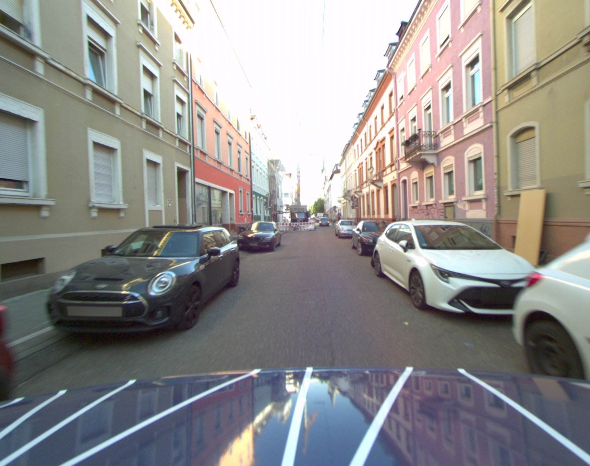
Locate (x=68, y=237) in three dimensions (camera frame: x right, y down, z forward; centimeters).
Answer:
(-543, 9, 742)

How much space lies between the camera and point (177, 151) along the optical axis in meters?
13.0

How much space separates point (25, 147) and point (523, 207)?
12.2 m

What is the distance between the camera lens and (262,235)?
575 inches

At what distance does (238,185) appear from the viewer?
77.4ft

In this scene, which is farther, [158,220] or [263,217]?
[263,217]

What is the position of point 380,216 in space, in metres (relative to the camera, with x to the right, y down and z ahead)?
(7.78, -1.47, 26.33)

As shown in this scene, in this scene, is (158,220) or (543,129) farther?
(158,220)

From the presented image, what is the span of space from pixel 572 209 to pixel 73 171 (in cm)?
1200

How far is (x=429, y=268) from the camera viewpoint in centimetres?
454

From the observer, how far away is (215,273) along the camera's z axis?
5.49 meters

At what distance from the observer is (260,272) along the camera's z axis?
952cm

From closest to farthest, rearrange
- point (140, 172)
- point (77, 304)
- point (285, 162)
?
point (77, 304)
point (140, 172)
point (285, 162)

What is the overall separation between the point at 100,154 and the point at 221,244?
208 inches

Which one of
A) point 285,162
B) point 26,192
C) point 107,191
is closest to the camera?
point 26,192

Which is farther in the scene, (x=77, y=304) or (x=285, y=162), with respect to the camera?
(x=285, y=162)

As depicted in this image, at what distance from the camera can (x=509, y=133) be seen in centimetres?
852

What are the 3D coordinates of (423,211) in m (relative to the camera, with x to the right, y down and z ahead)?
(7.06, -1.16, 15.79)

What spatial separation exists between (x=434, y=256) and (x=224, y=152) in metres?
17.9

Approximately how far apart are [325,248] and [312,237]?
7721mm

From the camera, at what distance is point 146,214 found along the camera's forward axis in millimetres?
10644

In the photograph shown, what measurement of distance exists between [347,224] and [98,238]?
18.9 m

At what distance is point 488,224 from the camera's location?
9720 millimetres
